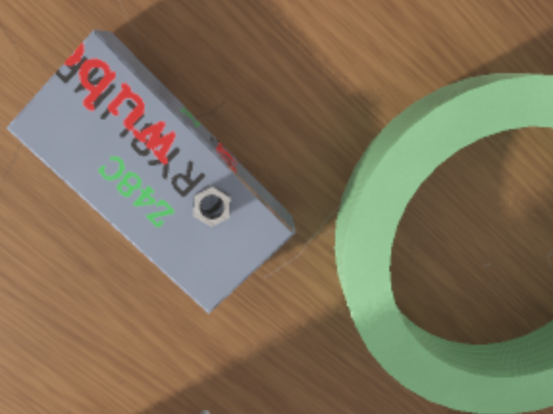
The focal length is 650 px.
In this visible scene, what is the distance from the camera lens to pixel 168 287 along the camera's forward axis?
0.211 m

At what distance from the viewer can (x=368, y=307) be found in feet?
0.621

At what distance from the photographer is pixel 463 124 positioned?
0.585ft

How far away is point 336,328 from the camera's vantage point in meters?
0.216
